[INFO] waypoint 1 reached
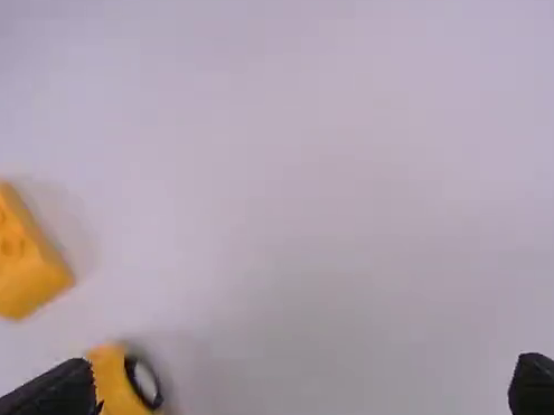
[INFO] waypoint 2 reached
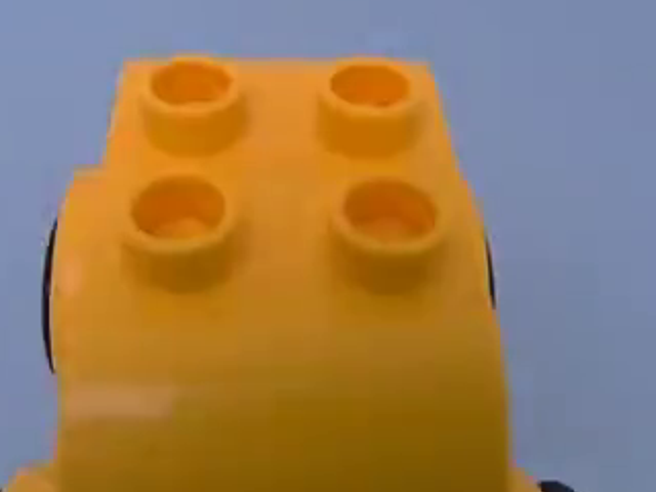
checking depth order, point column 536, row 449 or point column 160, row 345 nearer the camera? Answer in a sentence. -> From the camera's viewpoint, the closer of point column 536, row 449 and point column 160, row 345 is point column 160, row 345.
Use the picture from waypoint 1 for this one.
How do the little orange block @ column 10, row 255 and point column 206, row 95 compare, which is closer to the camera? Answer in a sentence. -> Between the little orange block @ column 10, row 255 and point column 206, row 95, the one closer to the camera is the little orange block @ column 10, row 255.
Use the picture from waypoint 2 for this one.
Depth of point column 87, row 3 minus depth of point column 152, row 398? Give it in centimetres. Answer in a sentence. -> The additional distance from the camera to point column 87, row 3, beyond point column 152, row 398, is 13.2 cm.
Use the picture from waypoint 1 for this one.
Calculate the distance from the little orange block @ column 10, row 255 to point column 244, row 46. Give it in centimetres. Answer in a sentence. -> Between the little orange block @ column 10, row 255 and point column 244, row 46, the distance is 15.3 cm.
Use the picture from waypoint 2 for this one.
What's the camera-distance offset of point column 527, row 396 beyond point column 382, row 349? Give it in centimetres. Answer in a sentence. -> From the viewpoint, point column 527, row 396 is farther than point column 382, row 349 by approximately 11.0 cm.
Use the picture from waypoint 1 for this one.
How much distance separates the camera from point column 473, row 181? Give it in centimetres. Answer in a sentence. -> As far as I can tell, point column 473, row 181 is 22.9 cm from the camera.
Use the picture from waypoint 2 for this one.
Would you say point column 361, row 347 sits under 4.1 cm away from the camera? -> no
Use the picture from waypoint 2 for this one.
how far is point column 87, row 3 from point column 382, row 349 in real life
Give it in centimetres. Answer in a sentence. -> Going straight from point column 382, row 349 to point column 87, row 3 covers 15.9 cm.
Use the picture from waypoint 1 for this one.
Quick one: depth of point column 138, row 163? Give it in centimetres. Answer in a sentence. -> Point column 138, row 163 has a depth from the camera of 22.7 cm.
